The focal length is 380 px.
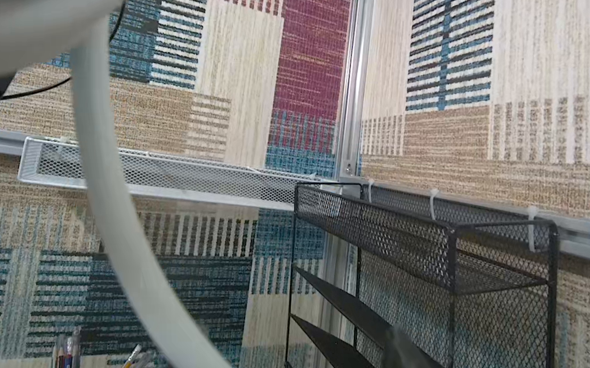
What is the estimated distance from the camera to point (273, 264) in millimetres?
710

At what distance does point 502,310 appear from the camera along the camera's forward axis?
17.14 inches

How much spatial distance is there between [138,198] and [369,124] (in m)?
0.411

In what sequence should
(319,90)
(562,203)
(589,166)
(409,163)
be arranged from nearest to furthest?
1. (589,166)
2. (562,203)
3. (409,163)
4. (319,90)

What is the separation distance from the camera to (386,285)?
61.7cm

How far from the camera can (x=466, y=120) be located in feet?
1.576

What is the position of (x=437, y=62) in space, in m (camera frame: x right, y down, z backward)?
(0.205, -0.164, -0.529)

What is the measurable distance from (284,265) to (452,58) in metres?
0.435

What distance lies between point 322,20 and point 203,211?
398mm

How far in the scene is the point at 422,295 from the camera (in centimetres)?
54.9

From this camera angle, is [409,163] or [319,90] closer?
[409,163]

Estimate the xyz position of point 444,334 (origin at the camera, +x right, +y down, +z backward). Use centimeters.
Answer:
(19.2, 17.7, -51.3)

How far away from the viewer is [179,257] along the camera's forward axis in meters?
0.647

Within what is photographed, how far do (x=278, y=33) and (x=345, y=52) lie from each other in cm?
14.1

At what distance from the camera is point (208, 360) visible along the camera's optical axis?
86 mm

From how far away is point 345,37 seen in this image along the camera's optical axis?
2.374 feet

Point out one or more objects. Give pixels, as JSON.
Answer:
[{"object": "cord", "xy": [113, 165]}]

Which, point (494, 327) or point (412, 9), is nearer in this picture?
point (494, 327)
